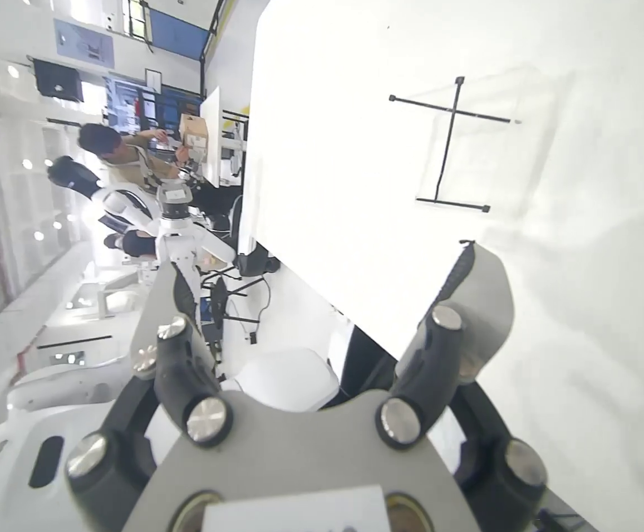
Which is nearer in depth, the surface at (35,472) or the surface at (165,35)?
Options: the surface at (35,472) | the surface at (165,35)
the surface at (35,472)
Please tell me the depth of the surface at (600,362) as seen from the camera.
Options: 15.9 cm | 8.4 cm | 30.2 cm
15.9 cm
Report the depth value at the surface at (602,25).
Options: 14.4 cm | 9.2 cm
14.4 cm
